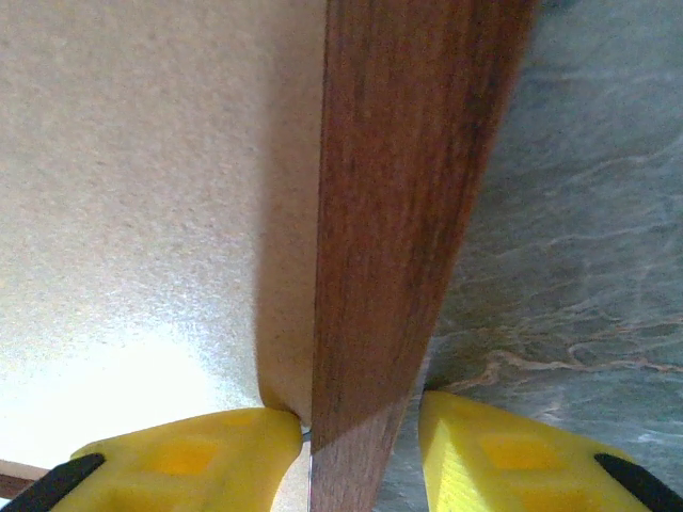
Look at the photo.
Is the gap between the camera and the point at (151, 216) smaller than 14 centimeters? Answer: Yes.
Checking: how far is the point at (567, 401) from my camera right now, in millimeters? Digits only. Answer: 82
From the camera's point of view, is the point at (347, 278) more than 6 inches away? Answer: No.
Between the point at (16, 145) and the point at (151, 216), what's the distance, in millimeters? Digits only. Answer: 21
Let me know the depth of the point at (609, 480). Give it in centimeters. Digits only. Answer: 5.7
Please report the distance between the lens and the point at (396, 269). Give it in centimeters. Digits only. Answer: 5.4
